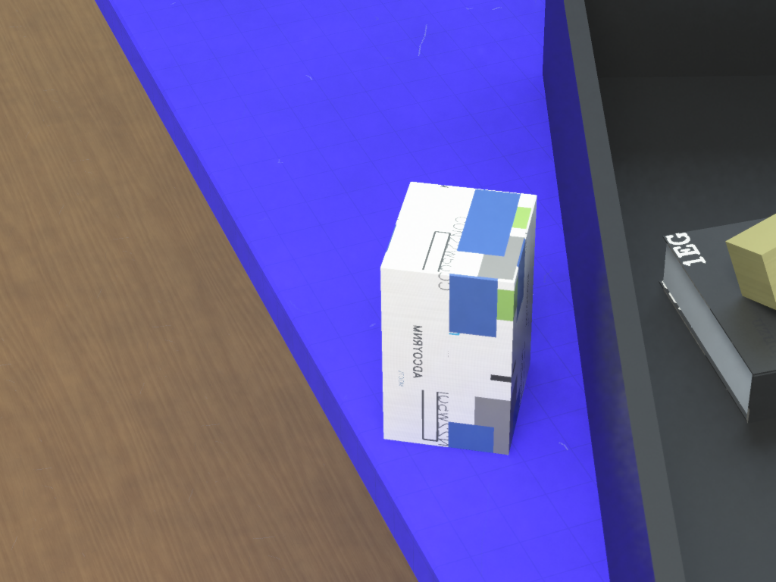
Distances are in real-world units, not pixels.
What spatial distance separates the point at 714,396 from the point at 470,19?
42.2cm

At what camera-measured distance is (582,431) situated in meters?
1.027

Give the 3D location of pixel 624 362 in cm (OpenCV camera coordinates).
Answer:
(10.5, 3.2, 88.3)

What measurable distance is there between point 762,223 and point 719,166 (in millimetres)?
170

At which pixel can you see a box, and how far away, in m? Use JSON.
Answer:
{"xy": [458, 317], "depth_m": 0.964}

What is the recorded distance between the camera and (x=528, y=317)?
40.62 inches

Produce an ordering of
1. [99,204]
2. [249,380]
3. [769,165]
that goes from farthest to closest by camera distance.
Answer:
[99,204] → [249,380] → [769,165]

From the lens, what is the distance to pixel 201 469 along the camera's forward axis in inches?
88.91

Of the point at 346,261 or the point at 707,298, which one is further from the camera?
the point at 346,261

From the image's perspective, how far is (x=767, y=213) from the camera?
3.854 ft

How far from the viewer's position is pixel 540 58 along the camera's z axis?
52.16 inches

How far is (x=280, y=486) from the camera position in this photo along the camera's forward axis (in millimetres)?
2235

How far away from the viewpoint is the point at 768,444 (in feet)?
3.322

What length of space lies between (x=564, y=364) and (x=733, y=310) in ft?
0.310

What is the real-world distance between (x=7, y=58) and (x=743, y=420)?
214.6 centimetres

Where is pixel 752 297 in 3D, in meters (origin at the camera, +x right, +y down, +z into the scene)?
(0.193, 0.003, 1.048)

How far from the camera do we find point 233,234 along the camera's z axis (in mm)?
1195
